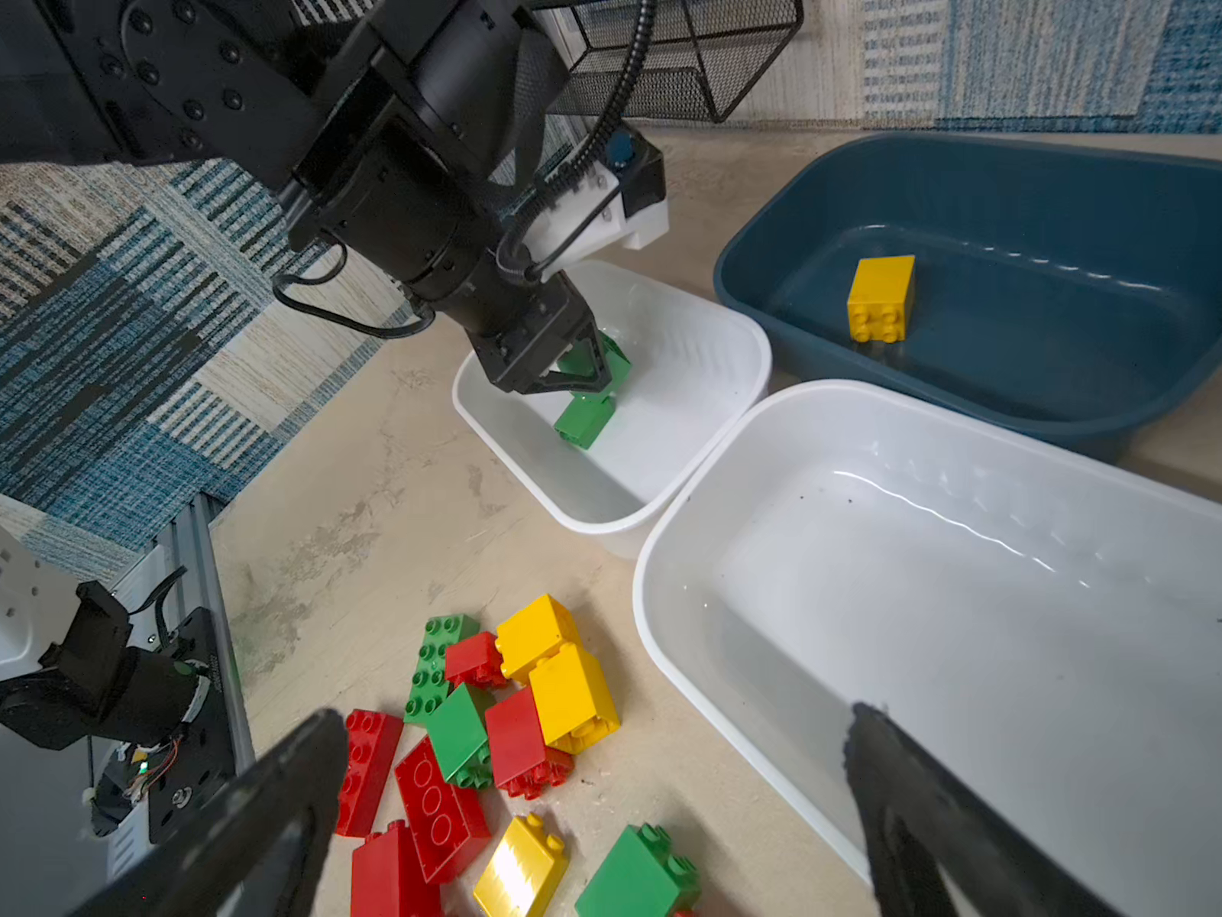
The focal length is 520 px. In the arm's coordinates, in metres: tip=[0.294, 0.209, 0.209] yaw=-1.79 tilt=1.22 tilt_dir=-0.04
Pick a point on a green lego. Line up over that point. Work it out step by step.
Green lego: at (455, 724)
Spot straight below the gripper: (779, 847)
Offset right in the image ≈ -0.166 m
Offset up in the image ≈ 0.059 m
Image right, in the arm's axes = (cos(yaw), sin(yaw)) = (cos(-1.79), sin(-1.79)) = (-0.217, -0.976)
Image up, in the arm's axes = (-sin(yaw), cos(yaw)) = (0.976, -0.217)
Move = offset right × image right + offset up × image up = -0.166 × (-0.217, -0.976) + 0.059 × (0.976, -0.217) = (0.094, 0.149) m
Target = tip + move = (0.294, 0.209) + (0.094, 0.149) = (0.388, 0.358) m
Distance to move = √(0.094² + 0.149²) = 0.176 m
Lined up before the move (within 0.02 m)? 0.176 ≥ 0.02, so no
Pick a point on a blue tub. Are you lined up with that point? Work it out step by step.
Blue tub: at (1102, 265)
Spot straight below the gripper: (779, 847)
Offset right in the image ≈ 0.239 m
Offset up in the image ≈ 0.237 m
Image right, in the arm's axes = (cos(yaw), sin(yaw)) = (cos(-1.79), sin(-1.79)) = (-0.217, -0.976)
Image up, in the arm's axes = (-sin(yaw), cos(yaw)) = (0.976, -0.217)
Move = offset right × image right + offset up × image up = 0.239 × (-0.217, -0.976) + 0.237 × (0.976, -0.217) = (0.179, -0.285) m
Target = tip + move = (0.294, 0.209) + (0.179, -0.285) = (0.473, -0.076) m
Distance to move = √(0.179² + (-0.285)²) = 0.337 m
Lined up (within 0.02 m)? 0.337 ≥ 0.02, so no
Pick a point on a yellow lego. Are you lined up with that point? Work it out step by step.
Yellow lego: at (883, 288)
Spot straight below the gripper: (779, 847)
Offset right in the image ≈ 0.133 m
Offset up in the image ≈ 0.258 m
Image right, in the arm's axes = (cos(yaw), sin(yaw)) = (cos(-1.79), sin(-1.79)) = (-0.217, -0.976)
Image up, in the arm's axes = (-sin(yaw), cos(yaw)) = (0.976, -0.217)
Move = offset right × image right + offset up × image up = 0.133 × (-0.217, -0.976) + 0.258 × (0.976, -0.217) = (0.223, -0.186) m
Target = tip + move = (0.294, 0.209) + (0.223, -0.186) = (0.517, 0.023) m
Distance to move = √(0.223² + (-0.186)²) = 0.290 m
Lined up (within 0.02 m)? 0.290 ≥ 0.02, so no
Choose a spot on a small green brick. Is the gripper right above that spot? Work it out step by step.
Small green brick: at (450, 628)
Spot straight below the gripper: (779, 847)
Offset right in the image ≈ -0.191 m
Offset up in the image ≈ 0.121 m
Image right, in the arm's axes = (cos(yaw), sin(yaw)) = (cos(-1.79), sin(-1.79)) = (-0.217, -0.976)
Image up, in the arm's axes = (-sin(yaw), cos(yaw)) = (0.976, -0.217)
Move = offset right × image right + offset up × image up = -0.191 × (-0.217, -0.976) + 0.121 × (0.976, -0.217) = (0.160, 0.160) m
Target = tip + move = (0.294, 0.209) + (0.160, 0.160) = (0.454, 0.369) m
Distance to move = √(0.160² + 0.160²) = 0.226 m
Lined up (within 0.02 m)? 0.226 ≥ 0.02, so no
